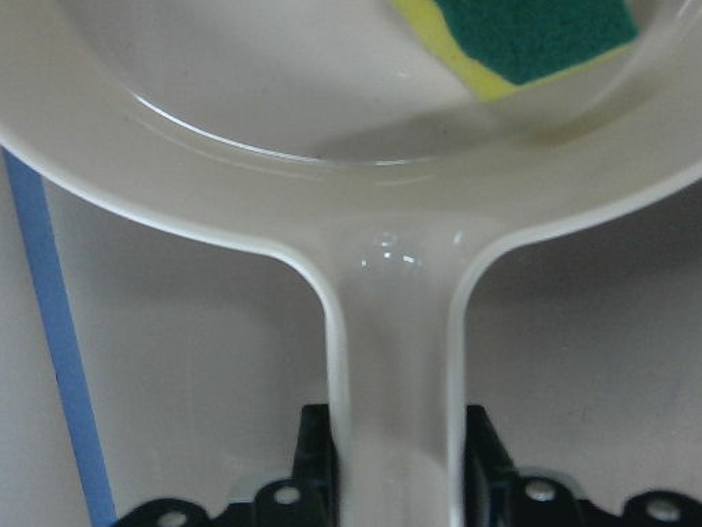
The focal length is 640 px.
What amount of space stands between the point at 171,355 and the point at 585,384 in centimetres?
14.3

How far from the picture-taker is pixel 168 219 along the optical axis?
0.456 feet

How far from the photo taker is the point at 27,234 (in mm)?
202

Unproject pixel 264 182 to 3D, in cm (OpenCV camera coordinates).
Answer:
(-2.5, -2.3, 18.6)

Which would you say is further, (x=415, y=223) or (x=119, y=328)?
(x=119, y=328)

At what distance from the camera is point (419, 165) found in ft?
0.637

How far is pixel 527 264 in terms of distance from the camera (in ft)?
0.687

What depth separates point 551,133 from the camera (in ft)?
0.627

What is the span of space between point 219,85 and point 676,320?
0.167 metres

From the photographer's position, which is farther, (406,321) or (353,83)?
(353,83)

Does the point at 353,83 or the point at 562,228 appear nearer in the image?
the point at 562,228

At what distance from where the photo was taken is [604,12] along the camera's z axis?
153mm

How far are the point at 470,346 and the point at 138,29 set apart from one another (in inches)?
5.60

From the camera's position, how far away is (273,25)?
0.184m

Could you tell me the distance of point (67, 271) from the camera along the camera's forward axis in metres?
0.206

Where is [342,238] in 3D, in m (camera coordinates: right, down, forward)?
(-0.002, -0.006, 0.153)

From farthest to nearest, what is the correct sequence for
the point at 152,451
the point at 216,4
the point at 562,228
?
the point at 152,451
the point at 216,4
the point at 562,228

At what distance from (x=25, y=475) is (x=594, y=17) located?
232mm

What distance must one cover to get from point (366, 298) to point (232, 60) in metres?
0.084

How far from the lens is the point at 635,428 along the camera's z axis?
227 mm

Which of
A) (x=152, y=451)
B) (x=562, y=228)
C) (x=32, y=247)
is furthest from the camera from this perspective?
(x=152, y=451)

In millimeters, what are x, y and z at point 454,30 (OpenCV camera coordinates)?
(25, -57, 159)

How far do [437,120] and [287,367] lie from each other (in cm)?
9.5
